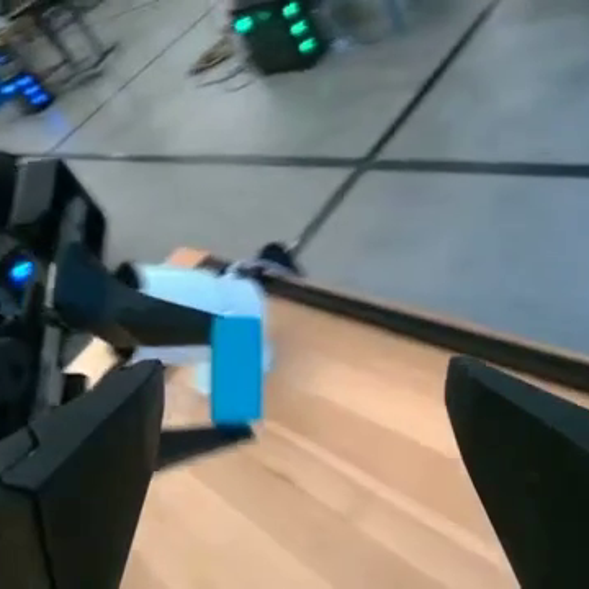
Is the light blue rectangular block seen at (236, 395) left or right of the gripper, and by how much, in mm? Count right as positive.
-19
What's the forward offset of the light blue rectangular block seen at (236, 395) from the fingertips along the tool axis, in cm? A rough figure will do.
5
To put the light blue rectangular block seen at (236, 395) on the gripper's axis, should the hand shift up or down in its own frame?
down
